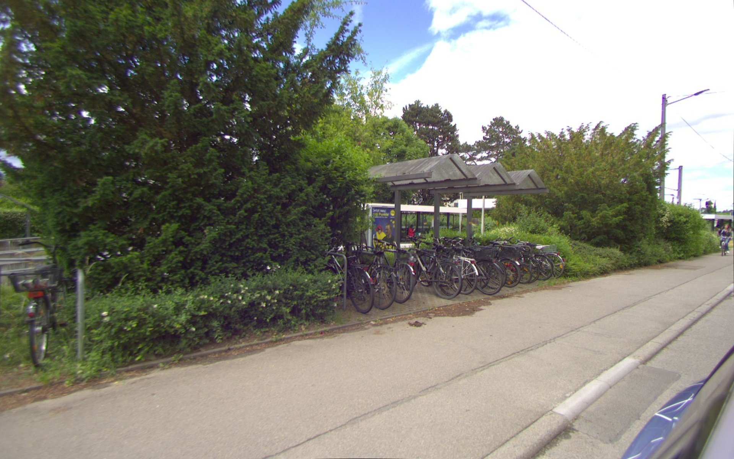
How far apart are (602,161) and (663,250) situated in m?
5.47

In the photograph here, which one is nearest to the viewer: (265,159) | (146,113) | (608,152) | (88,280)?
(88,280)

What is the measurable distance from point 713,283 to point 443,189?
7.44 meters

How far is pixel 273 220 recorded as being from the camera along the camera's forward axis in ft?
18.1

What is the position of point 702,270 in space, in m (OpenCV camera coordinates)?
(11.57, 1.48, 12.89)

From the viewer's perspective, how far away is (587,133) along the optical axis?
15.8m

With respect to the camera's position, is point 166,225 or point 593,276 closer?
point 166,225

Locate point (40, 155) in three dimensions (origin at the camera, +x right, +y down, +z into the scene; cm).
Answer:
(-357, -75, 421)

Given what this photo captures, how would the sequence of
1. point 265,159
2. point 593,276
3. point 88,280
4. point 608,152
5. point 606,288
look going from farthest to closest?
point 608,152 → point 593,276 → point 606,288 → point 265,159 → point 88,280

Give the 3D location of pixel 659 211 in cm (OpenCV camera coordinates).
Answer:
(1203, -52, 1535)

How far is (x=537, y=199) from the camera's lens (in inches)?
558

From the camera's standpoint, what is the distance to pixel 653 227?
48.9ft

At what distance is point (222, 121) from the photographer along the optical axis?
15.0ft

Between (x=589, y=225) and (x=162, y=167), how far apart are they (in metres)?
14.4

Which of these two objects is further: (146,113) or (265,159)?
(265,159)

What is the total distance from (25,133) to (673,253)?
875 inches

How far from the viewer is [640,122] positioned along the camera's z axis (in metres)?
14.2

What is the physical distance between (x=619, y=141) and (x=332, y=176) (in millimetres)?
12342

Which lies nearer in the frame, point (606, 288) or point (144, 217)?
point (144, 217)

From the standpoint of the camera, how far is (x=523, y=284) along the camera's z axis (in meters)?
9.03

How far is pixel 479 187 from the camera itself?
30.3 ft

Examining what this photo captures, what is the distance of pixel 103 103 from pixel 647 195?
16.1 m

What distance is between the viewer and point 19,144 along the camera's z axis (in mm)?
3738
